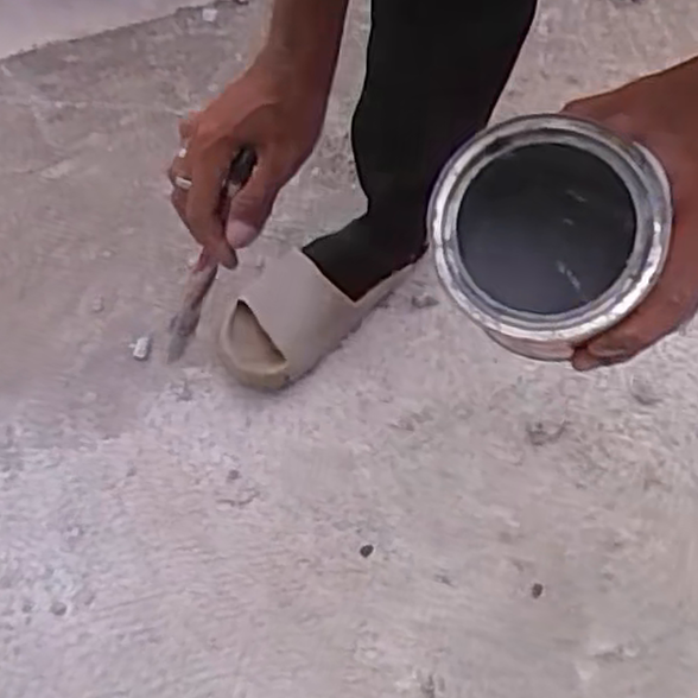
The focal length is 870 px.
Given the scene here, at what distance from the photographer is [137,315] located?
1.02 m

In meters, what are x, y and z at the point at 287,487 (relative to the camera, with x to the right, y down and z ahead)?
(-0.066, 0.145, 0.923)

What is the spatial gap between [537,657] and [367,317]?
40.4 centimetres

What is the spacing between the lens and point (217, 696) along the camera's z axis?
83.2 cm

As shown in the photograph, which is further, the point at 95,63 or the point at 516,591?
the point at 95,63

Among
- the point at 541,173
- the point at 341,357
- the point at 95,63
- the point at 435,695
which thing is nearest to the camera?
the point at 541,173

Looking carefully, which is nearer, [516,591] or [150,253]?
[516,591]

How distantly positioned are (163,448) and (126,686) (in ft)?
0.80

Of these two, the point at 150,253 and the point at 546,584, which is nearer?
the point at 546,584

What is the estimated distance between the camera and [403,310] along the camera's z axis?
3.392 ft

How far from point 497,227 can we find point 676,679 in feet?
1.82

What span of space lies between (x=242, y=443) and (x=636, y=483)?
418 millimetres

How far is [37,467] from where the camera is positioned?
92.9 cm

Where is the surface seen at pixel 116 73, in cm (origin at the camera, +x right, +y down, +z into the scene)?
(-31.9, -37.8, 114.9)

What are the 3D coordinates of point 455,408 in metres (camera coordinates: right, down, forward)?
(0.116, 0.065, 0.974)

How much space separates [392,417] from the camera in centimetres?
96.4

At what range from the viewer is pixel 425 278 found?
41.37 inches

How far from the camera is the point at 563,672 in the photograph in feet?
2.79

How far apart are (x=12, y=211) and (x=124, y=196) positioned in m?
0.14

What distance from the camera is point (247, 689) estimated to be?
838mm

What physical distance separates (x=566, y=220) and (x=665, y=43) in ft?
2.83

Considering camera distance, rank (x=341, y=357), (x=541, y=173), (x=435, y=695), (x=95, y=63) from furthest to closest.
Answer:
(x=95, y=63) → (x=341, y=357) → (x=435, y=695) → (x=541, y=173)

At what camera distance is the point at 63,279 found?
1.03m
